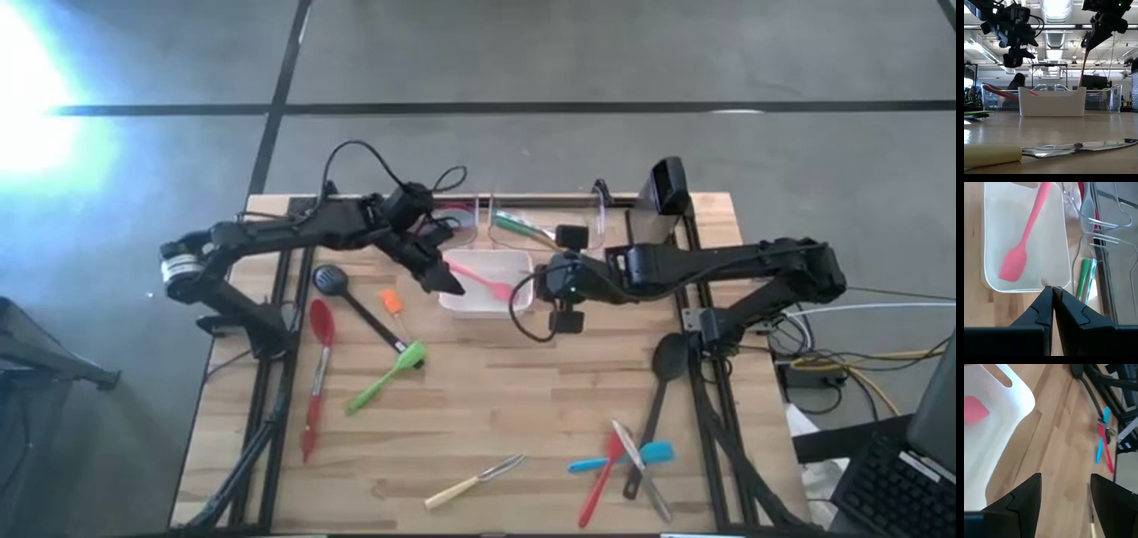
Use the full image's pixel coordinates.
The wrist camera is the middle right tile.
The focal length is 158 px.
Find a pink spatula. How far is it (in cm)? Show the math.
Location: (1015, 262)
Endpoints: (1006, 280), (1049, 191)
Span in the image = √((1049 − 1006)² + (280 − 191)²) = 99 px
Physical span ≈ 18.4 cm
Depth = focal length × physical span / span in the image = 158 × 18.4 / 99 = 29.4 cm
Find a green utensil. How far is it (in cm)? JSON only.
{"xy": [1086, 276], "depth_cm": 37.8}
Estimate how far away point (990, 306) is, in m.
0.270
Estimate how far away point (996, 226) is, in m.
0.300
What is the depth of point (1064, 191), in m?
0.411
